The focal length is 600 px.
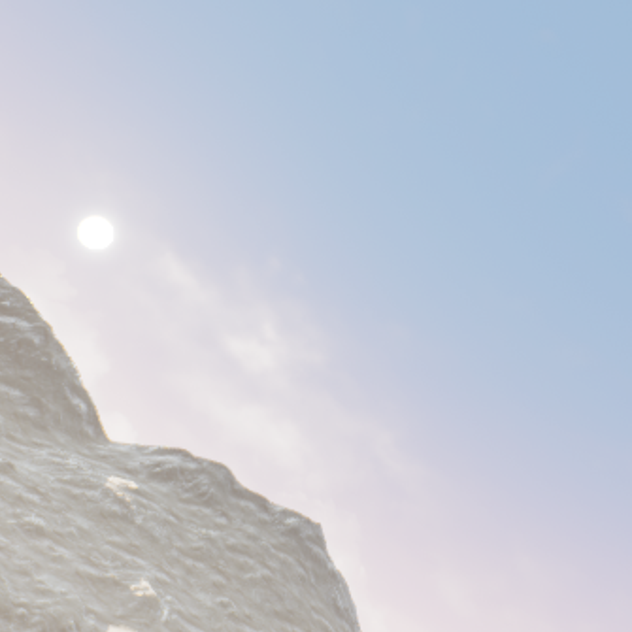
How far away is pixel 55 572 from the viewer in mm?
58927

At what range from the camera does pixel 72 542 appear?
6887cm

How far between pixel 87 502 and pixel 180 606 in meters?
20.0

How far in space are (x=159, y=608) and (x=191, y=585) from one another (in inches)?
593

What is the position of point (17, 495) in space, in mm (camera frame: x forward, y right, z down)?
(69885, -32505, 19876)

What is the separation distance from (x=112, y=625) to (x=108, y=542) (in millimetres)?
18803

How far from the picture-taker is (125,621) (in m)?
59.9

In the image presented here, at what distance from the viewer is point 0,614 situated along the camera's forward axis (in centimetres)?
4644

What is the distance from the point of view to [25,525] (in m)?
63.8

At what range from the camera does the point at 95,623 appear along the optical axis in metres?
54.9

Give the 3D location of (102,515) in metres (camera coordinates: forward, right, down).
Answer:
(81.26, -27.20, 26.06)

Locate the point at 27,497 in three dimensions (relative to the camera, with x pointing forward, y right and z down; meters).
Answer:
(71.83, -32.38, 20.67)

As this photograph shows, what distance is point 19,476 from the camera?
75727 mm

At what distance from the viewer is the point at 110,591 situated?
63554 millimetres

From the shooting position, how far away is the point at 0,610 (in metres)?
46.8
